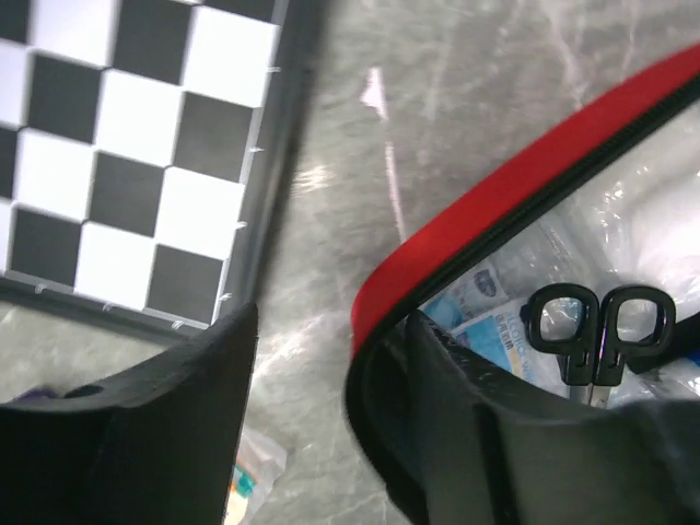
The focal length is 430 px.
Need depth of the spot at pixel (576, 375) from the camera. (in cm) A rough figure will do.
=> 19
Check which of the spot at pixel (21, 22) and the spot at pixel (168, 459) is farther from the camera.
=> spot at pixel (21, 22)
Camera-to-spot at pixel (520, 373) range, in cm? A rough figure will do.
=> 20
